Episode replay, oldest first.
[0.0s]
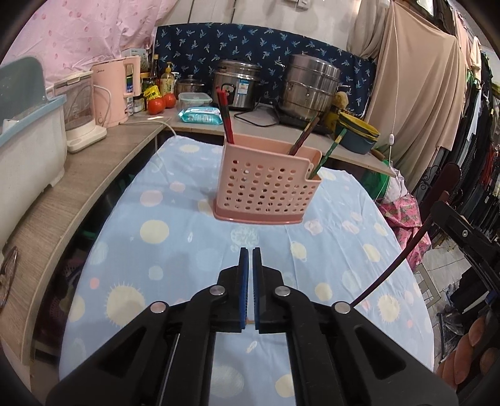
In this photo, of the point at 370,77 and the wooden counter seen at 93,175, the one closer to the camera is the wooden counter seen at 93,175.
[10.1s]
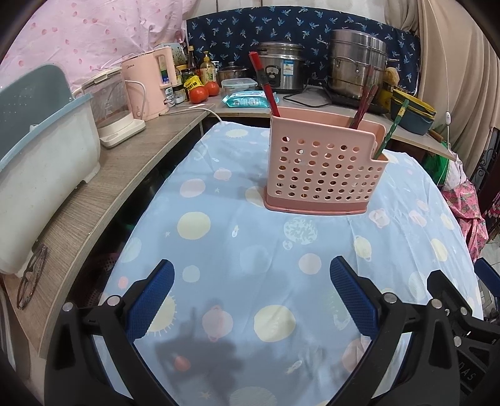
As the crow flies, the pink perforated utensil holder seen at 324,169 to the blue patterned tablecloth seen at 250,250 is 15 cm.
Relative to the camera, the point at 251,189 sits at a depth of 33 cm.
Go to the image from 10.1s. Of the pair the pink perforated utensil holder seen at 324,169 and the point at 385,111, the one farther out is the point at 385,111.
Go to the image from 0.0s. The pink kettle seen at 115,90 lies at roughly 44 cm from the camera.
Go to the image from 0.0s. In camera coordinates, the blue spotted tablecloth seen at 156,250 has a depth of 27 cm.
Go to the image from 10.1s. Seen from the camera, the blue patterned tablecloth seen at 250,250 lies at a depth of 25 cm.
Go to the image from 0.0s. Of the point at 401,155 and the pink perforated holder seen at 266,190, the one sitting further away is the point at 401,155.
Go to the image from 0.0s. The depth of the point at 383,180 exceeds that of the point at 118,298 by 69 cm.
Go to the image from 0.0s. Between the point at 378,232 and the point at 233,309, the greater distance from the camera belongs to the point at 378,232.
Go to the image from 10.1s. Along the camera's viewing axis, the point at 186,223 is 28 cm out.
